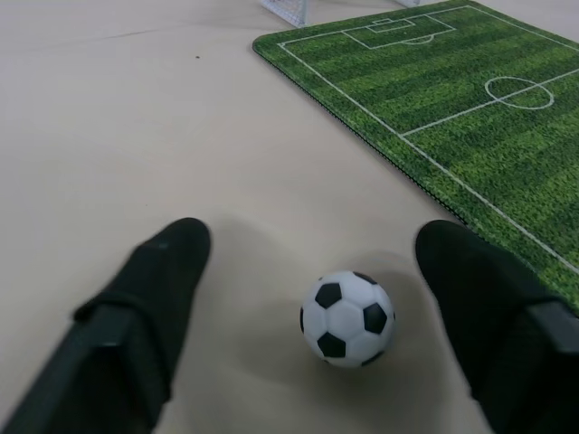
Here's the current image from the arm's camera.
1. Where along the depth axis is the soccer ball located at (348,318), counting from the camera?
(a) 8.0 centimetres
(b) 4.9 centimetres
(a) 8.0 centimetres
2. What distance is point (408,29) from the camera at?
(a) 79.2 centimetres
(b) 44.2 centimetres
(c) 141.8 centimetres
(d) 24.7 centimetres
(d) 24.7 centimetres
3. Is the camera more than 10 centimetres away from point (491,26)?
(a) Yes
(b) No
(a) Yes
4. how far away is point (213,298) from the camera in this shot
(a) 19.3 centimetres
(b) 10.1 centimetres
(b) 10.1 centimetres
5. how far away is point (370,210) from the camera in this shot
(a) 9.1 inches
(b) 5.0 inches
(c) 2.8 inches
(b) 5.0 inches
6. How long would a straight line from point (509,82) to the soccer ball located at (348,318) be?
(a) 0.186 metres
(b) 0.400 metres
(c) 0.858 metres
(a) 0.186 metres
